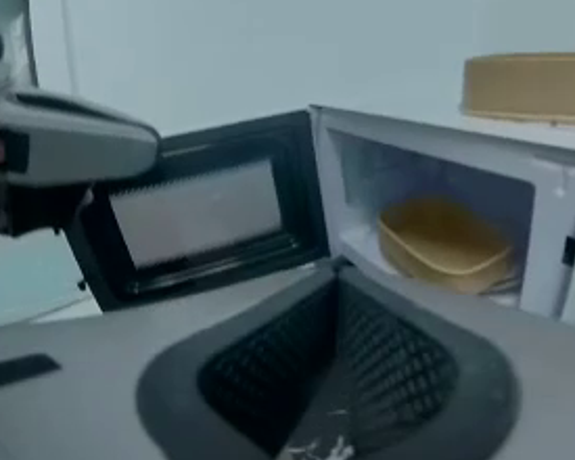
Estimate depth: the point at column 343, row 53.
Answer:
105.2 cm
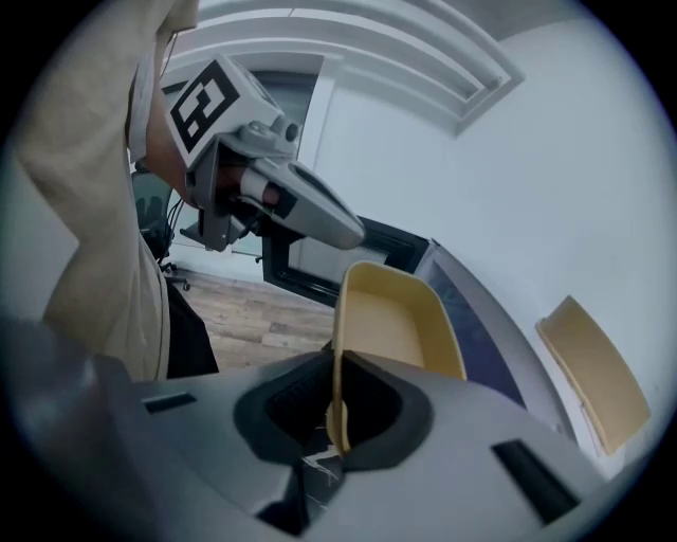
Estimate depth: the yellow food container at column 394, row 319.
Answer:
16.7 cm
